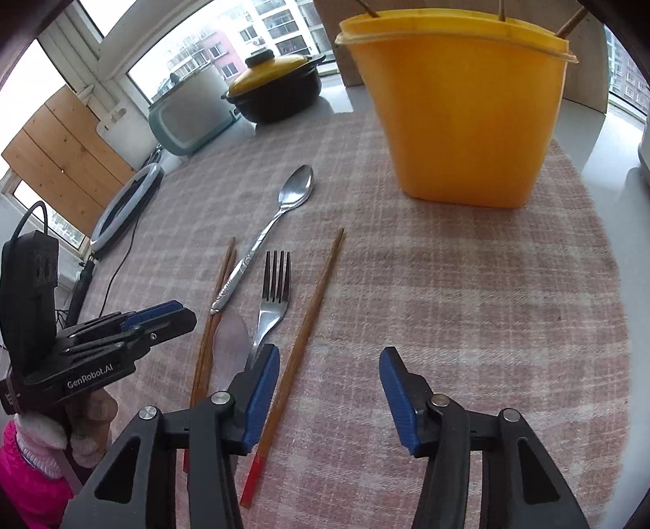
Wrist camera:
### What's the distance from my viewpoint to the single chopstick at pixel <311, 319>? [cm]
It's about 16.9 centimeters away.

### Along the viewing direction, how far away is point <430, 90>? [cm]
I'd say 10.3 centimeters.

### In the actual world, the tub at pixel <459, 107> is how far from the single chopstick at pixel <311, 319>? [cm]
That's roughly 16.2 centimeters.

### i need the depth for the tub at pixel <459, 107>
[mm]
The depth is 104 millimeters.

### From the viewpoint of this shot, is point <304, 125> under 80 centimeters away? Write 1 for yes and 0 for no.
1

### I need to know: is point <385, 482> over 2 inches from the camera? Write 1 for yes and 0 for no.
1

